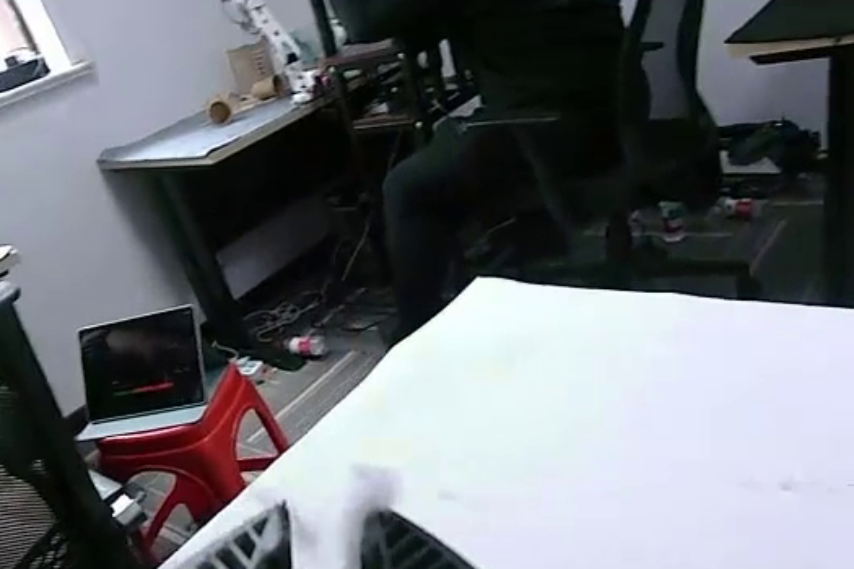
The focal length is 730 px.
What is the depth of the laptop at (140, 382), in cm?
142.8
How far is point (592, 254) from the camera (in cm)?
206.1
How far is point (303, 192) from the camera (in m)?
2.59
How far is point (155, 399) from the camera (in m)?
1.39
